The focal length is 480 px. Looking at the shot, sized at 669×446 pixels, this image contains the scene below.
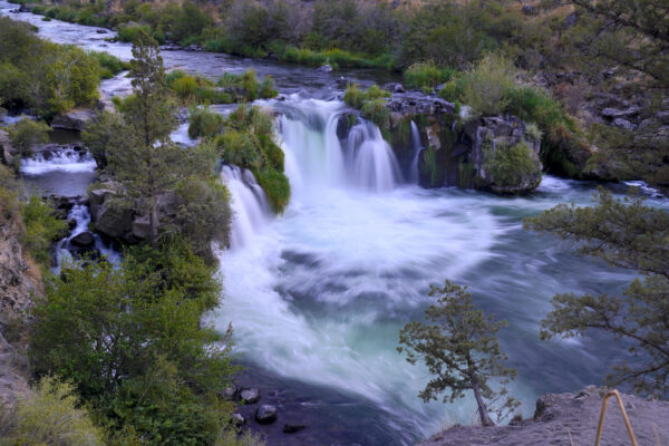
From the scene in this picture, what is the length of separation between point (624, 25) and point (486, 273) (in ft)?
27.5

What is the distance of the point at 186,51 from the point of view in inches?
1560

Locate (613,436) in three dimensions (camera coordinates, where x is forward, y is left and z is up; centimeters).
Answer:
(448, -260, -199)

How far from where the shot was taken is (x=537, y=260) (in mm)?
13648

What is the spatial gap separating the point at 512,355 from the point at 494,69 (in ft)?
46.6

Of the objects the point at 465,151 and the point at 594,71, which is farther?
the point at 465,151

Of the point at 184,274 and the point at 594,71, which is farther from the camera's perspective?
the point at 184,274

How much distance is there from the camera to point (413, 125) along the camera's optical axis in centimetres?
1892

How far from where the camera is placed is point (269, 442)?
715cm

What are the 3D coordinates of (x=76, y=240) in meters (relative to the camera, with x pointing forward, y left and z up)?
(10.95, 5.88, -0.39)

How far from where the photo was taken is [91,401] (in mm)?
6031

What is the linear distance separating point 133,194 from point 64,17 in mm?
60888

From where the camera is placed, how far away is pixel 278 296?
1142 centimetres

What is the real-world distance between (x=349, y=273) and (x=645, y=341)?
7907mm

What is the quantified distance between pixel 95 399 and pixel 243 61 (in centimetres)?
3261

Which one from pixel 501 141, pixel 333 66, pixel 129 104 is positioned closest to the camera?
pixel 129 104

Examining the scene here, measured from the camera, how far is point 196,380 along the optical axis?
22.4 ft

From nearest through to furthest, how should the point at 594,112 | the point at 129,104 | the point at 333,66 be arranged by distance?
the point at 129,104 < the point at 594,112 < the point at 333,66

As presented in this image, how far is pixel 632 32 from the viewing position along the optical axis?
5.35 meters

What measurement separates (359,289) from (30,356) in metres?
7.10

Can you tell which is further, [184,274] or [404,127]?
[404,127]

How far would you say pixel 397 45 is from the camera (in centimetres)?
3453

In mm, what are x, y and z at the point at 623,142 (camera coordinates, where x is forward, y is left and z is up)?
(5605, -3374, 943)
